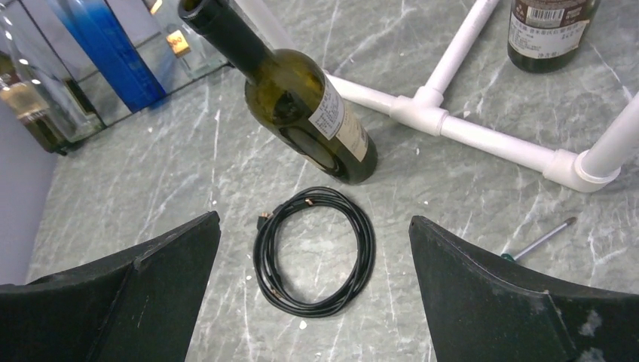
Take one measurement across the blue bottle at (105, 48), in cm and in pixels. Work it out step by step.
Physical size ≈ 7.9 cm
Opposite edges: (91, 59), (125, 33)
Apparent size = √((125 − 91)² + (59 − 33)²) = 43 px
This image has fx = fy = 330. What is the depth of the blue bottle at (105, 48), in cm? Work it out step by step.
Distance from the camera = focal length × physical size ÷ apparent size = 330 × 7.9 ÷ 43 = 60.6 cm
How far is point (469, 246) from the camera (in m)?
0.100
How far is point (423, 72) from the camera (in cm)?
44.6
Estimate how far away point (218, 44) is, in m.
0.220
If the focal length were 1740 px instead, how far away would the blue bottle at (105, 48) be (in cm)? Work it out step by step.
Distance from the camera = focal length × physical size ÷ apparent size = 1740 × 7.9 ÷ 43 = 319.7 cm
